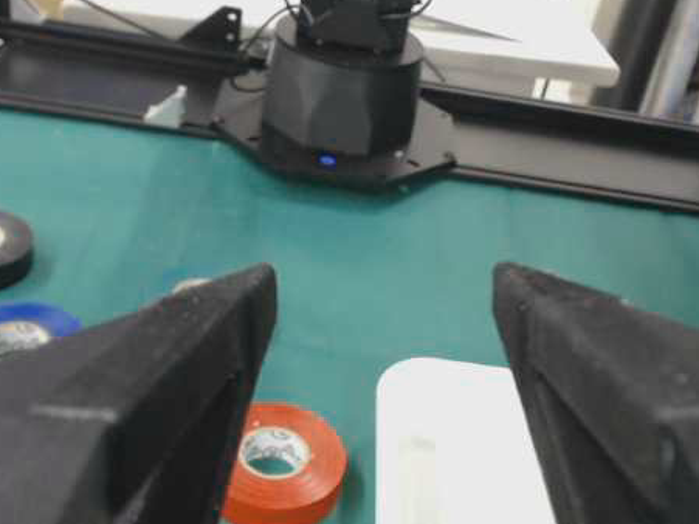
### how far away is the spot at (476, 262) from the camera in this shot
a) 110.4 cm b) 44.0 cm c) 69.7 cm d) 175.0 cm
c)

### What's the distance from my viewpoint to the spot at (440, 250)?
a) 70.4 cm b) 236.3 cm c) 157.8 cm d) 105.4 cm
a)

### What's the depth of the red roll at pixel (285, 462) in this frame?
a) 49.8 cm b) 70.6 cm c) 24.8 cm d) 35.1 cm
a)

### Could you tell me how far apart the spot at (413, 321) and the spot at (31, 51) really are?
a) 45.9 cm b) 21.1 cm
a)

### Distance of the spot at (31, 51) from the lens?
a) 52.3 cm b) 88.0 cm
b)

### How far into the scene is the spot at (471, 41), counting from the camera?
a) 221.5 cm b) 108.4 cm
b)

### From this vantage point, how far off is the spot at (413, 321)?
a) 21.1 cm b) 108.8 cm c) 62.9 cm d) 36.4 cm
c)

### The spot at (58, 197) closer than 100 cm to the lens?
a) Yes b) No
a)

